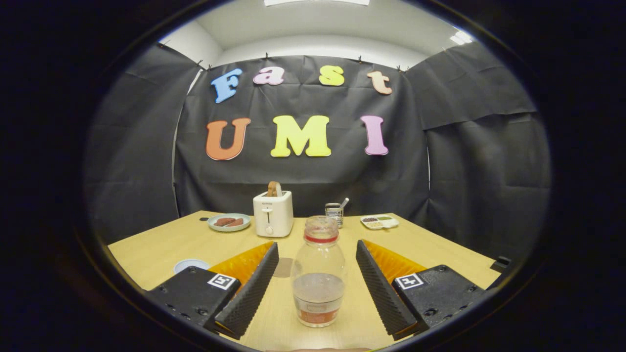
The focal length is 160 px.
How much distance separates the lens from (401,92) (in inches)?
35.20

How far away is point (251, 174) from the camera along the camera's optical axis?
2.706ft

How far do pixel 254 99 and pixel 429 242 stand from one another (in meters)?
1.213

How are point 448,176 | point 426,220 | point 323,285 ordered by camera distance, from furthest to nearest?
1. point 426,220
2. point 448,176
3. point 323,285

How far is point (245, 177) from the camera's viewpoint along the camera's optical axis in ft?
2.696

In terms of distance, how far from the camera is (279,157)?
0.841 metres

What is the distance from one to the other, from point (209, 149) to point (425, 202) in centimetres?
146.3

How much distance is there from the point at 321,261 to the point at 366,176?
2.647 ft

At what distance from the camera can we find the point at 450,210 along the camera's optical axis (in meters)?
0.744

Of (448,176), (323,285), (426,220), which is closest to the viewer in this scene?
(323,285)

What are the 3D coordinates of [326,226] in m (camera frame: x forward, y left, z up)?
(0.131, -0.008, -0.043)

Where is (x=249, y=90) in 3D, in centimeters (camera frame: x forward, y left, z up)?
(84.0, 45.8, 71.3)

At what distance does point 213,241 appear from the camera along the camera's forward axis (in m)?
0.402

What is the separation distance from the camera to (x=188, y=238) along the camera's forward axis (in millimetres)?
380

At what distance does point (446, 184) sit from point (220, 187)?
1.391 m

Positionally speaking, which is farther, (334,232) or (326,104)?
(326,104)

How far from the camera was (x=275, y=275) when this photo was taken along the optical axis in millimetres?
277

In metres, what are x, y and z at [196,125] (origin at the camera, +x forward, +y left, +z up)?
(0.795, 0.827, 0.441)

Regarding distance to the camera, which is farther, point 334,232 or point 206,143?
point 206,143

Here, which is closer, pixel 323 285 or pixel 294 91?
pixel 323 285

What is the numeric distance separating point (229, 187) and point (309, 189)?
1.498 feet

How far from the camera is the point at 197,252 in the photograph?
31.1cm

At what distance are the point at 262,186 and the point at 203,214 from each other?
1.252 ft
